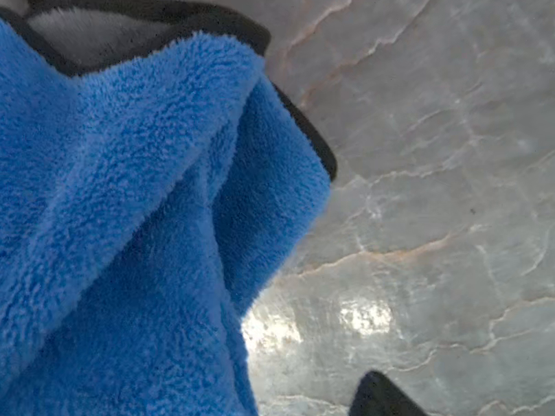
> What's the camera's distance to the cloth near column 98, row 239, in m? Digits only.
0.103
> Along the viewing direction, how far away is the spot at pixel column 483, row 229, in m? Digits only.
0.211
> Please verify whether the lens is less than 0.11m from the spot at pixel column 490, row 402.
No.
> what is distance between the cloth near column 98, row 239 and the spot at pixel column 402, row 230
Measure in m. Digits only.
0.136
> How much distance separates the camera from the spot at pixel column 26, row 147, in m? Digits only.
0.106
